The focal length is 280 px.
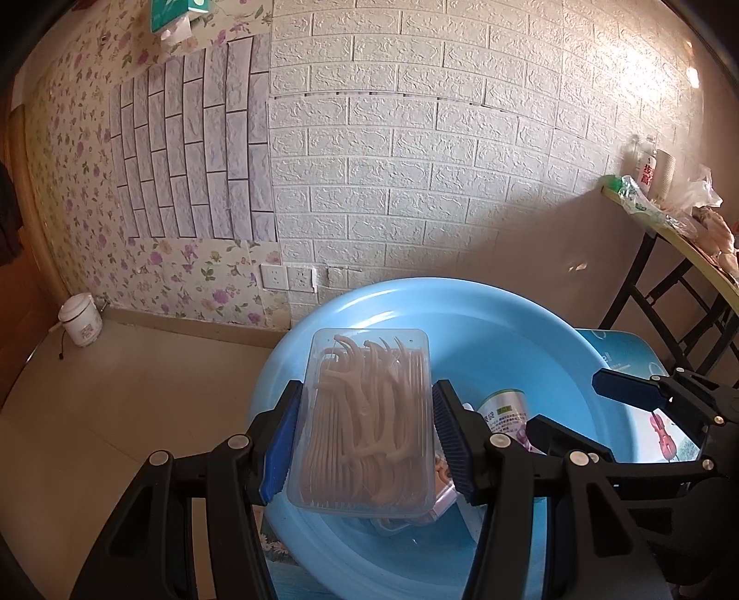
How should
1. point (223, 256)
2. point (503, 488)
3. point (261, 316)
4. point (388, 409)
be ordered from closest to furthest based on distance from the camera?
point (503, 488) < point (388, 409) < point (223, 256) < point (261, 316)

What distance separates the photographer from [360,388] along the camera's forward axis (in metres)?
0.115

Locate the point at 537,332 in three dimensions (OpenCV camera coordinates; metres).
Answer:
(0.150, 0.017, 0.221)

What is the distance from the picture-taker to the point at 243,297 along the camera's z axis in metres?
0.910

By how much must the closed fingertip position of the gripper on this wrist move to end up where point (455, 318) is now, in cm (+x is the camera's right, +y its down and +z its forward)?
(8.0, -3.0, 12.2)

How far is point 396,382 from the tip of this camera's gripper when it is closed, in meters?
0.019

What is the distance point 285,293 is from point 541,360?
2.592ft

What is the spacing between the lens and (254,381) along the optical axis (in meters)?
0.961

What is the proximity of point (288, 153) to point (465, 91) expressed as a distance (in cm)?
44.9

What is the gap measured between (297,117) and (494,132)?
1.522 ft

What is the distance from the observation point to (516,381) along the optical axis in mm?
236

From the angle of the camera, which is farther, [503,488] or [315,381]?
[315,381]

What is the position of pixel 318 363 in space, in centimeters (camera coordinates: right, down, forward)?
(-2.2, 2.2, 12.2)

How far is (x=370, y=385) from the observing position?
0.116 m

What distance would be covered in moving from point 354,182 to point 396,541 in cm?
68.7

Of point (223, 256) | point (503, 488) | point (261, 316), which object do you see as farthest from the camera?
point (261, 316)

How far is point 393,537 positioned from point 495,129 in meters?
0.740

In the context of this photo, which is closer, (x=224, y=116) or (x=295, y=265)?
(x=224, y=116)

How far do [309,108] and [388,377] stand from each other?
662 millimetres

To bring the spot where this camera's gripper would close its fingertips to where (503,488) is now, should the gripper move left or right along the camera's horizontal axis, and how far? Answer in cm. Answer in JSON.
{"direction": "right", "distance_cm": 3.3}

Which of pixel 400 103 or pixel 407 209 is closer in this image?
pixel 400 103

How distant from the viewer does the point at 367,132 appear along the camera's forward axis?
1.832ft

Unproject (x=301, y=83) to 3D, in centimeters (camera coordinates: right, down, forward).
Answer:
(-15.4, -53.1, 48.3)

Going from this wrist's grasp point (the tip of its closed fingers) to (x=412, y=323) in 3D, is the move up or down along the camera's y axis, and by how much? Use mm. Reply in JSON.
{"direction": "up", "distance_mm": 25}

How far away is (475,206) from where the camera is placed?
645 millimetres

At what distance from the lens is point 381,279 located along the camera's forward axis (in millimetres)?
813

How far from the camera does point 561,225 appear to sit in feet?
2.069
